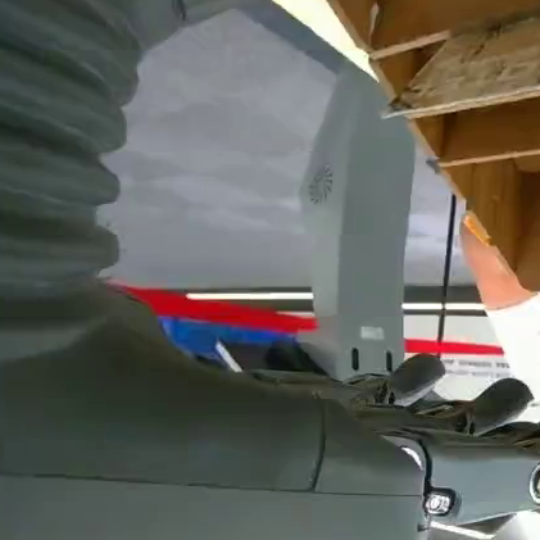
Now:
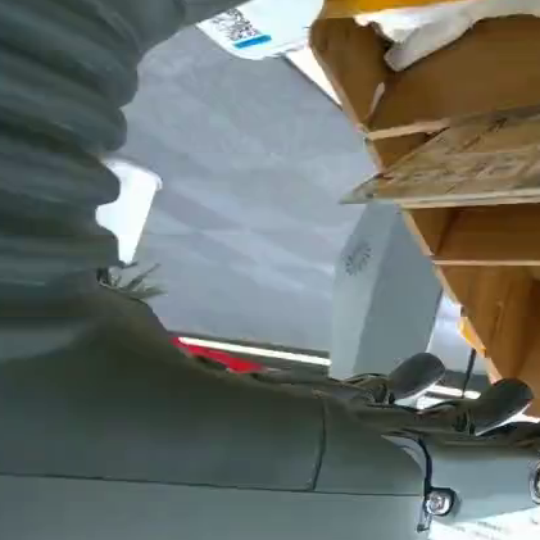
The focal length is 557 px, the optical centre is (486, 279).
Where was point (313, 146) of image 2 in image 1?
[250, 75]
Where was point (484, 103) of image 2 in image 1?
[478, 12]
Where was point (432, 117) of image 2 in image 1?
[430, 31]
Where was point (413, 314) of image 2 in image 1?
[386, 236]
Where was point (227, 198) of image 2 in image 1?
[169, 143]
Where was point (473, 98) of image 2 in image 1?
[467, 9]
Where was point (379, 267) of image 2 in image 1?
[345, 192]
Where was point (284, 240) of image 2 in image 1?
[237, 179]
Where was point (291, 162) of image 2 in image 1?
[230, 95]
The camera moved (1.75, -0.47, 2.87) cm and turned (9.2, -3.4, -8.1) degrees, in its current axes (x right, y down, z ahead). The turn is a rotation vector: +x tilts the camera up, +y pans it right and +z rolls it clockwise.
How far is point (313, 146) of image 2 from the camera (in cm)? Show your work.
In image 1: (250, 75)
Lens distortion: small
With the camera's turn undone = (250, 75) rotated by (-9.2, 3.4, 8.1) degrees = (321, 148)
Shift in x = 321 - 313 = 8 px, too small to triangulate
Depth by eye: about 197.5 cm
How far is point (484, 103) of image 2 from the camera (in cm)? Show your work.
In image 1: (478, 12)
Lens distortion: small
With the camera's turn undone = (478, 12) rotated by (-9.2, 3.4, 8.1) degrees = (540, 118)
Shift in x = 540 - 484 = 56 px
Pixels from centre = 540 - 486 = 54 px
Depth = (focal length * move right - pixels from centre * move ahead) / shift = (557 * 1.75 - 54 * 2.87) / 56 = (974.75 - 154.98) / 56 = 819.77 / 56 = 14.6 cm
